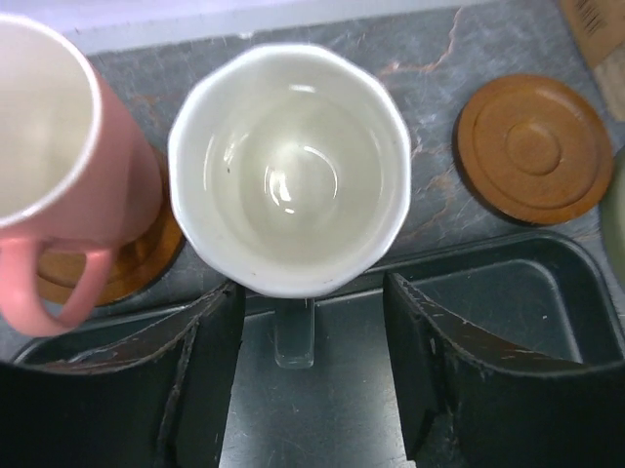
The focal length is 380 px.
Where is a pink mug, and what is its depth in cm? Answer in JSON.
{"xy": [49, 146], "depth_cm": 20.6}
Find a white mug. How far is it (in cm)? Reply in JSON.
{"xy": [288, 171], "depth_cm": 15.3}
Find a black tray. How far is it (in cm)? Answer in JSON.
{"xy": [547, 292], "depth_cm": 24.6}
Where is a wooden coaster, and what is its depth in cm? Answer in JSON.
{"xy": [137, 263], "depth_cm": 22.4}
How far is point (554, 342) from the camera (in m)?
0.240
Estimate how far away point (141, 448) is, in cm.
6.6
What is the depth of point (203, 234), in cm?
12.2
